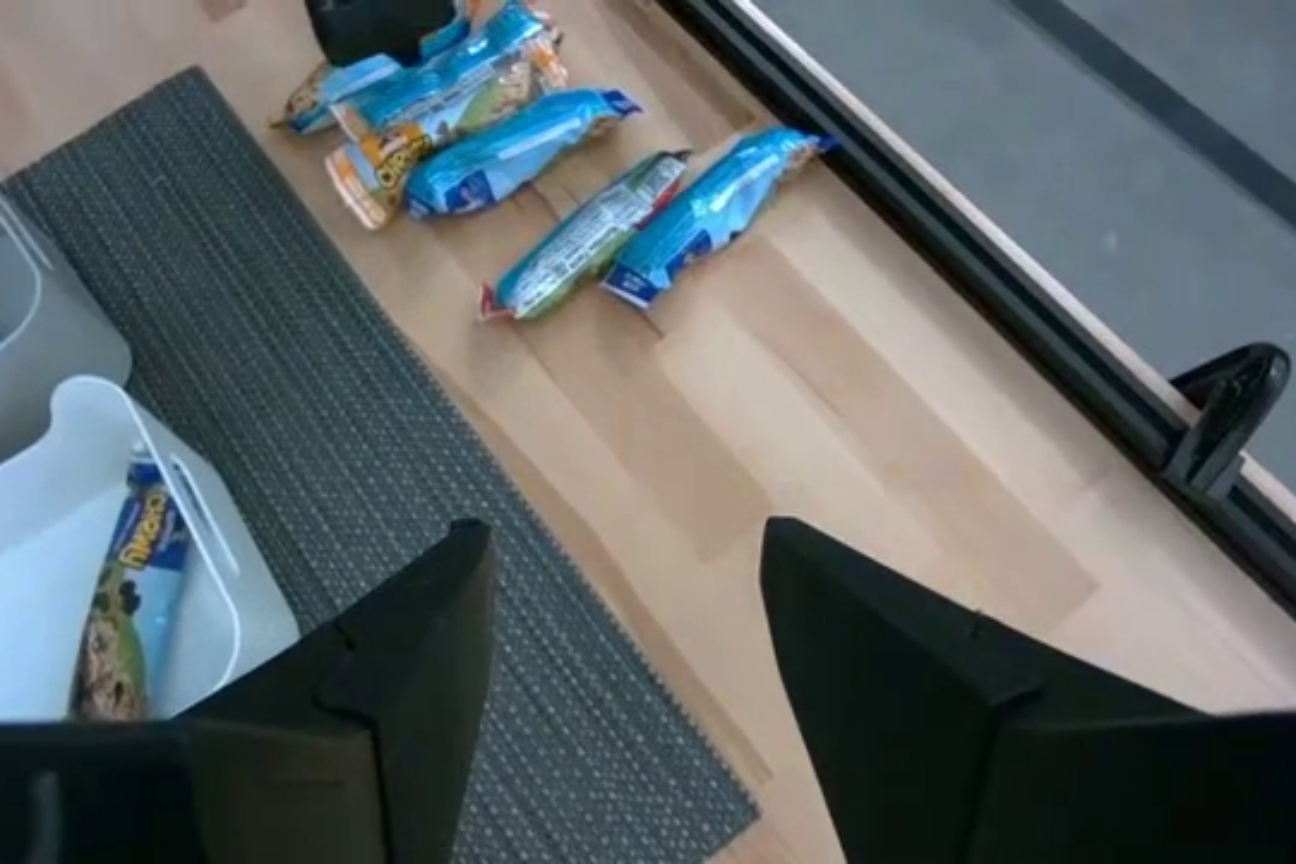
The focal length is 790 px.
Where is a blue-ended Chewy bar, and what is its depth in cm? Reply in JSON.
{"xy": [711, 212], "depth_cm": 37.3}
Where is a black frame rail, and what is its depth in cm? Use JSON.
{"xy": [1186, 454], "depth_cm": 32.6}
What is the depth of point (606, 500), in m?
0.357
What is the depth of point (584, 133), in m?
0.396
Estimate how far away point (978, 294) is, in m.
0.373
